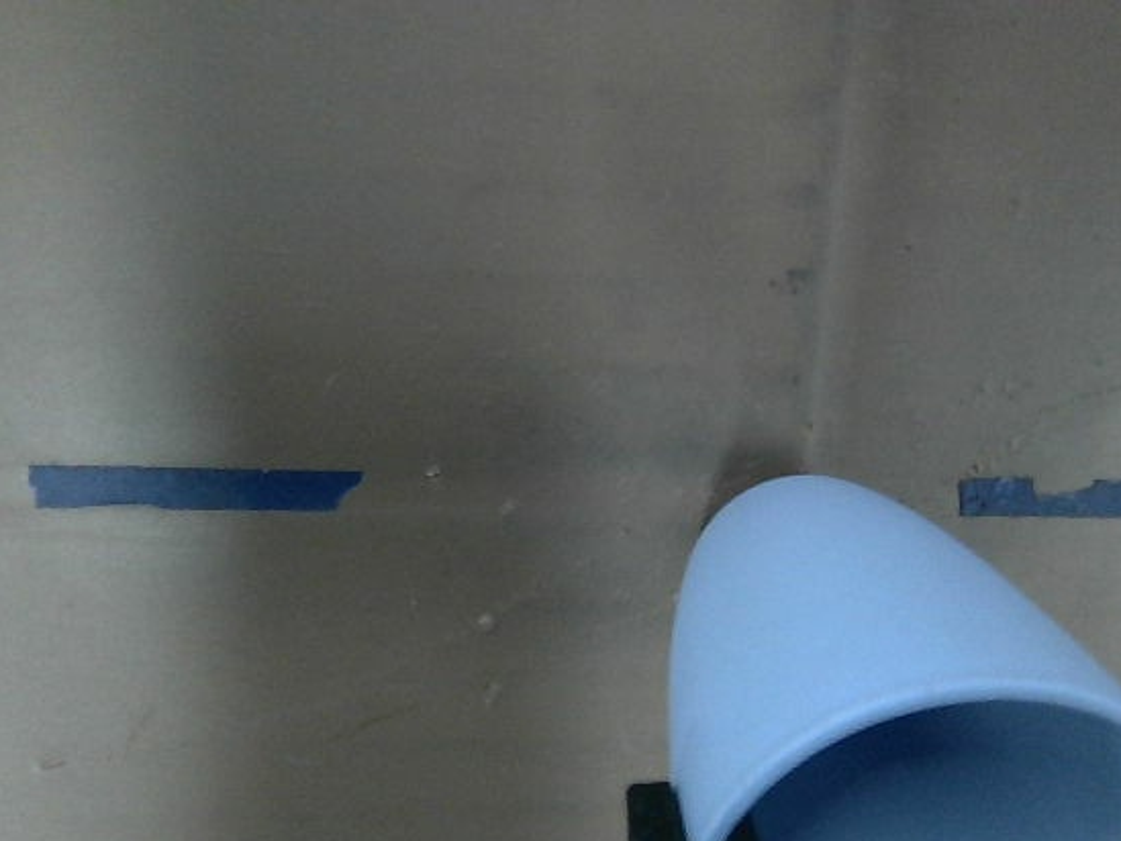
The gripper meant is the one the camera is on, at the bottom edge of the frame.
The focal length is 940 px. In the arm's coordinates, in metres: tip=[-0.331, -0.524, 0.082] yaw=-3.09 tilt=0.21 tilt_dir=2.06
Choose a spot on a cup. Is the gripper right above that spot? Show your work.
Cup: pixel (932, 760)
Spot straight below the gripper: (640, 621)
Gap right in the image ≈ 0.055 m
Gap up in the image ≈ -0.009 m
Image right, in the arm's axes = (cos(yaw), sin(yaw)) = (cos(-3.09), sin(-3.09)) = (-0.999, -0.052)
Image up, in the arm's axes = (-sin(yaw), cos(yaw)) = (0.052, -0.999)
Move = gap right × image right + gap up × image up = 0.055 × (-0.999, -0.052) + (-0.009) × (0.052, -0.999) = (-0.055, 0.006) m
Goal = tip + move = (-0.331, -0.524) + (-0.055, 0.006) = (-0.386, -0.518) m
Length of the move = √((-0.055)² + 0.006²) = 0.055 m
Lined up (within 0.02 m)? 0.055 ≥ 0.02, so no
